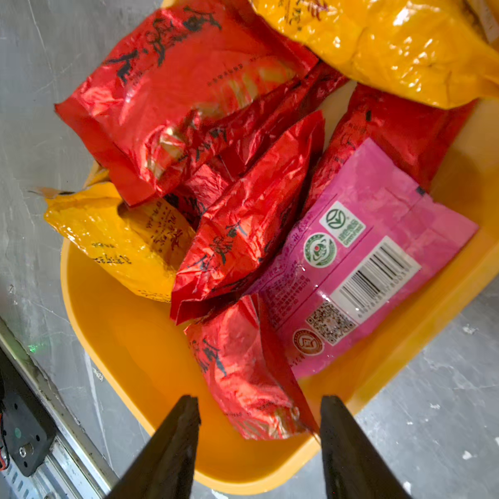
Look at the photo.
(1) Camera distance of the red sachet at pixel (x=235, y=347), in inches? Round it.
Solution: 4
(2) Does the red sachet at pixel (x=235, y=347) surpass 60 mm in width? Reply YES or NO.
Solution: NO
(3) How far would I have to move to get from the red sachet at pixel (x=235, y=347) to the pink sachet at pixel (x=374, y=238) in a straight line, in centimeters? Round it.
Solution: 7
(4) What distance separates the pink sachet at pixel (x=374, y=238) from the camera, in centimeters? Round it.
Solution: 11
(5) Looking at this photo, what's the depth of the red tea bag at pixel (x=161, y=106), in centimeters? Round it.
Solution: 11
